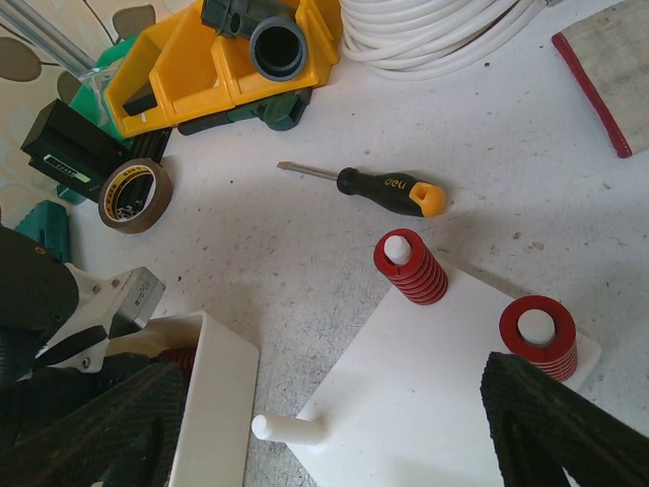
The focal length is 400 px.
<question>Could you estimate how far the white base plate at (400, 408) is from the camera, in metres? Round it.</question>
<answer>0.24 m, roughly.</answer>
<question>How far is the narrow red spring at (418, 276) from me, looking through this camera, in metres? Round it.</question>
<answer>I'd estimate 0.22 m.</answer>
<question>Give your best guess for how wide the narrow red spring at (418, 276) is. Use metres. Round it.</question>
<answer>I'd put it at 0.03 m.</answer>
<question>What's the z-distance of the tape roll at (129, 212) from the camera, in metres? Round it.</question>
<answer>It's about 0.52 m away.</answer>
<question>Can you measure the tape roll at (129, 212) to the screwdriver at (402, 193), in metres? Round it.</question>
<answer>Close to 0.39 m.</answer>
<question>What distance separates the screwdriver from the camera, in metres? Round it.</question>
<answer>0.29 m or so.</answer>
